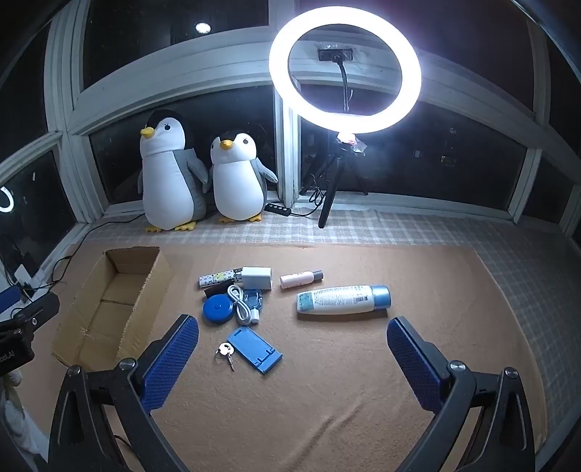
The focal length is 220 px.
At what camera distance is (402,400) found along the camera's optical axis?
0.218m

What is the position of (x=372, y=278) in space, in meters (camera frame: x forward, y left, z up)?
(0.385, -0.145, -0.047)

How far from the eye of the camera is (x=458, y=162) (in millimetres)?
504

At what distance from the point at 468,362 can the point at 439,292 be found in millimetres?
148

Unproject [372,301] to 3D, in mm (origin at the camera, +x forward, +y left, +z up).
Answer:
(314, -120, -73)

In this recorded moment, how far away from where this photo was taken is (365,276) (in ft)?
1.275

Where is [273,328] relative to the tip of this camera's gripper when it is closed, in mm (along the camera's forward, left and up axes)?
(186, 27, -74)

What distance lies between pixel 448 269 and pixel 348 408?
351 millimetres

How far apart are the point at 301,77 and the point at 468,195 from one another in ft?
2.103

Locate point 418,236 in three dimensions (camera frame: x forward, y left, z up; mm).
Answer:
(483, -308, 38)

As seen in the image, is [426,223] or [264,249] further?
[426,223]

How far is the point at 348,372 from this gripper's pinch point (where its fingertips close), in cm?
19.2

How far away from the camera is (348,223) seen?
52.1 cm

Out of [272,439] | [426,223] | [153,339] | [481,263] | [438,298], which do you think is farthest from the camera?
[426,223]

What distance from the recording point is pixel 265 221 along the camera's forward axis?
1.744 feet

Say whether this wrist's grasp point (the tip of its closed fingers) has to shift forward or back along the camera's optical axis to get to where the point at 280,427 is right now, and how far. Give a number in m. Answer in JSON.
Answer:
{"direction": "forward", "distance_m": 0.075}

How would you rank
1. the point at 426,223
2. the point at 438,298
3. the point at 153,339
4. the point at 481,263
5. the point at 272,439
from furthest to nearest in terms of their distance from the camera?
the point at 426,223 → the point at 481,263 → the point at 438,298 → the point at 153,339 → the point at 272,439

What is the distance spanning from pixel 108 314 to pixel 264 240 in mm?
363

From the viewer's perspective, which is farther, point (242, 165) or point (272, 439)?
point (242, 165)

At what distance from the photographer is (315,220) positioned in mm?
531

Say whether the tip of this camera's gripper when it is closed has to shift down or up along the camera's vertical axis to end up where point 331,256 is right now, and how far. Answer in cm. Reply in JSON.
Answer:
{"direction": "up", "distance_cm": 2.8}

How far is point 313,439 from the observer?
0.191m

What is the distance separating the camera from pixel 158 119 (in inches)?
14.96

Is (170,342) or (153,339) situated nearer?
(170,342)

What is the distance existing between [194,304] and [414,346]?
345 mm

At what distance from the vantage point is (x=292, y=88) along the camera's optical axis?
0.329 metres

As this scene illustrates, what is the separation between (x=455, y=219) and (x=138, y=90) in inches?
37.41
